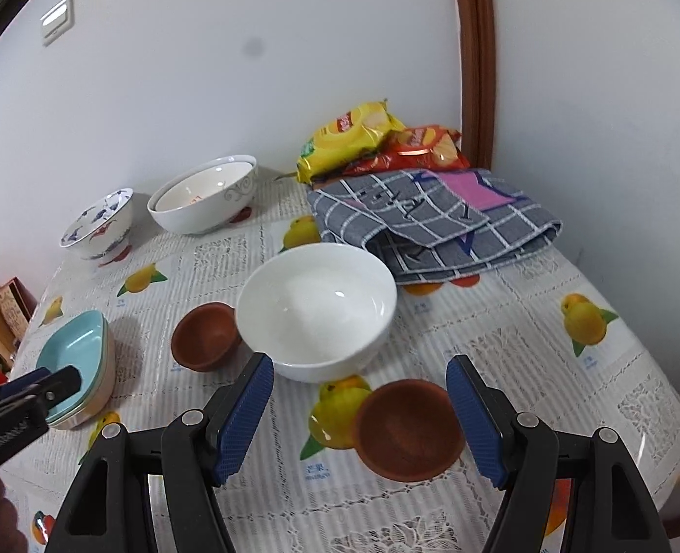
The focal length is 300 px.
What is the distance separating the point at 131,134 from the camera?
0.427m

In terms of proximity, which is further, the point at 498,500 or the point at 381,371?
the point at 381,371

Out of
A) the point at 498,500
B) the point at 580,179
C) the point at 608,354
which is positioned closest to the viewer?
the point at 498,500

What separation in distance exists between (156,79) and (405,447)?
63.3cm

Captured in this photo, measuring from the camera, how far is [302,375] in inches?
7.30

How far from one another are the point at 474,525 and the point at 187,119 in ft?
2.164

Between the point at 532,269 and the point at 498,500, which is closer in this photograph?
the point at 498,500

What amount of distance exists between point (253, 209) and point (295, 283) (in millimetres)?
252

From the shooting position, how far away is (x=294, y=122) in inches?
19.80

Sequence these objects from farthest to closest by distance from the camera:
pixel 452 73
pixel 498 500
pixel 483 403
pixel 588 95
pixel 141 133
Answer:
pixel 452 73 > pixel 141 133 > pixel 588 95 > pixel 498 500 > pixel 483 403

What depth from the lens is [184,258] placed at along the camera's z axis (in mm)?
377

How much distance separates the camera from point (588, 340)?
204 millimetres

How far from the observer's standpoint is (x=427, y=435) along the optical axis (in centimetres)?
16.6

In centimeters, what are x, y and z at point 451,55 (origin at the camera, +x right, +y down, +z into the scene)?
(21.5, -44.9, 45.5)

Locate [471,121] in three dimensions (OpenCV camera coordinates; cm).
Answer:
(26.9, -32.5, 52.4)

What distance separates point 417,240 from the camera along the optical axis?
28.7 centimetres

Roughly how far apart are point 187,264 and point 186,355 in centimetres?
17.0

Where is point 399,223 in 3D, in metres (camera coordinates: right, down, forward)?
(0.064, -0.057, 0.317)

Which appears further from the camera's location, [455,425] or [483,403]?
[455,425]

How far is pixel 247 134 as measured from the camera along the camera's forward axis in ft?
1.632

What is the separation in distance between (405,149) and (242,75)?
12.54 inches

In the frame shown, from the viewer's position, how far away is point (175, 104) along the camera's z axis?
1.391 feet

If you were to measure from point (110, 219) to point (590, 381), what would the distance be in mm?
642
